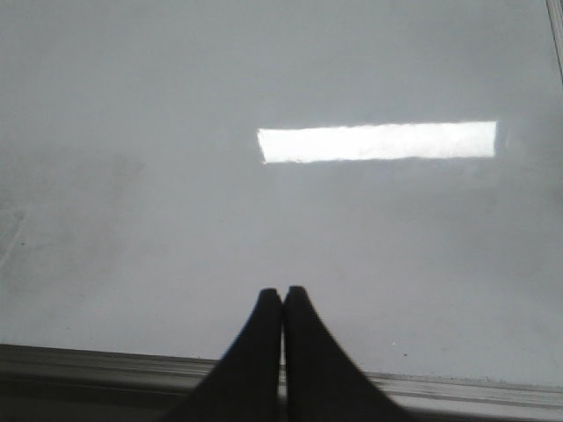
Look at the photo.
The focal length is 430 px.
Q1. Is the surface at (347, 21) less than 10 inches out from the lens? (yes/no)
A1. no

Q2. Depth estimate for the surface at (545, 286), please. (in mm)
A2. 263 millimetres

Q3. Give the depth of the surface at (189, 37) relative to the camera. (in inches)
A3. 14.5 inches

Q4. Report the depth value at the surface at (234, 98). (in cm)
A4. 34.1 centimetres

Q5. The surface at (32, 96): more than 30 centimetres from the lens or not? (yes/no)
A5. yes

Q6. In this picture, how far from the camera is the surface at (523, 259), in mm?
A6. 270 millimetres

